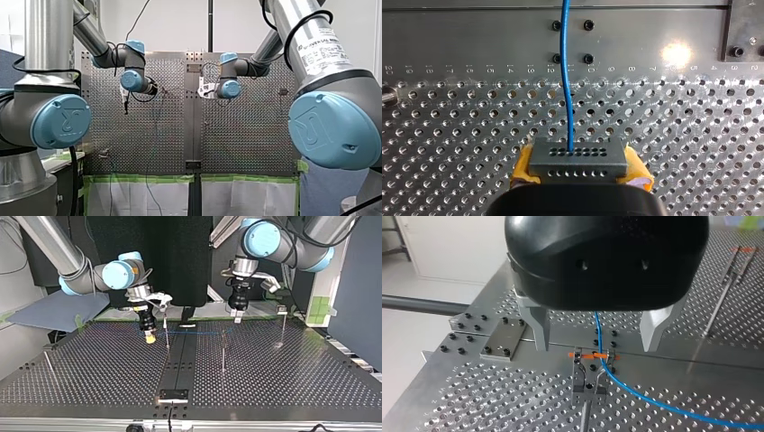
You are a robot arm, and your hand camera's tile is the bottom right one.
Q: depth of the point at (561,327)
Tell me briefly.
A: Roughly 0.50 m.
Q: What distance is the point at (478,268) from the camera at? Answer in a sentence.
A: Its depth is about 1.77 m.
Q: From this vantage point, how far off is the point at (432,273)? Answer in a sentence.
A: I'd estimate 1.85 m.
Q: From this vantage point, how far off is the point at (752,389)? Answer in a sentence.
A: I'd estimate 0.40 m.
Q: What's the spatial distance between the point at (478,268) and the point at (463,359)? Tell me briefly.
A: About 1.48 m, straight-line.
Q: Let me know the depth of the point at (454,284). Tell me briefly.
A: 1.87 m from the camera.
